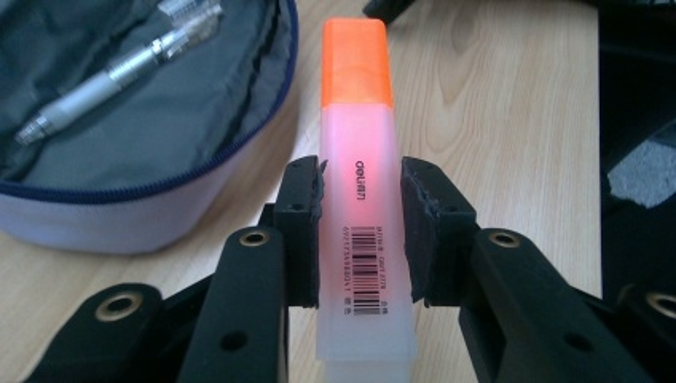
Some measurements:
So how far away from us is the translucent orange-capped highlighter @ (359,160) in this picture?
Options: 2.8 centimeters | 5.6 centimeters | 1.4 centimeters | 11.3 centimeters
11.3 centimeters
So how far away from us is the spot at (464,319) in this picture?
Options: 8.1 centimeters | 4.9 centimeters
8.1 centimeters
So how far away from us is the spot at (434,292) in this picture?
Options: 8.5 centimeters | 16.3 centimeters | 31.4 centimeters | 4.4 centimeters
8.5 centimeters
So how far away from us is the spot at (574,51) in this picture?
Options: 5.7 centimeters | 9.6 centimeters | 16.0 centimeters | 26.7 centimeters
26.7 centimeters
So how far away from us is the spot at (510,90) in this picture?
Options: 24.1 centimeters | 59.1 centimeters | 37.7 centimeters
24.1 centimeters
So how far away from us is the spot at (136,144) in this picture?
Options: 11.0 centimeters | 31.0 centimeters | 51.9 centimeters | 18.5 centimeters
18.5 centimeters
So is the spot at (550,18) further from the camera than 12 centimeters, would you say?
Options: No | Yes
Yes
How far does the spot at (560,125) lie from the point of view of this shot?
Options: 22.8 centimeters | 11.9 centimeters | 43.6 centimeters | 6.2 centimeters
22.8 centimeters
